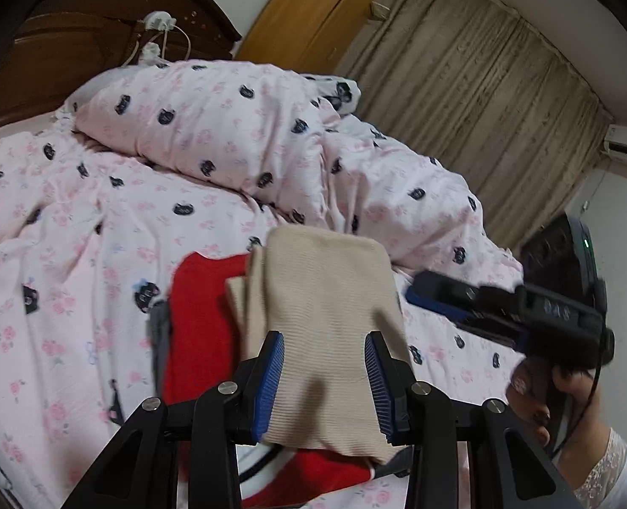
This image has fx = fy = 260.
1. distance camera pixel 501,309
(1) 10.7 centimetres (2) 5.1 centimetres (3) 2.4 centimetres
1
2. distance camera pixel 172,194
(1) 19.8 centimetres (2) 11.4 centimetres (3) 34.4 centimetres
3
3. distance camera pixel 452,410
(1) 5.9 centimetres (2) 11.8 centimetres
1
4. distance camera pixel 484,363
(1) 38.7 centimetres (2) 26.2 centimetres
1
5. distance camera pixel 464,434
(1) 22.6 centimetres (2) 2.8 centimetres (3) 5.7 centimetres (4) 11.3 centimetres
3
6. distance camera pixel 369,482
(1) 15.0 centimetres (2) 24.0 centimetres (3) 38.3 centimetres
1
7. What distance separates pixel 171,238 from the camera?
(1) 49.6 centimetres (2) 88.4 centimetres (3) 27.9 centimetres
3
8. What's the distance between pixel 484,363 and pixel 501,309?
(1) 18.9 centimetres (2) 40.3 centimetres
2
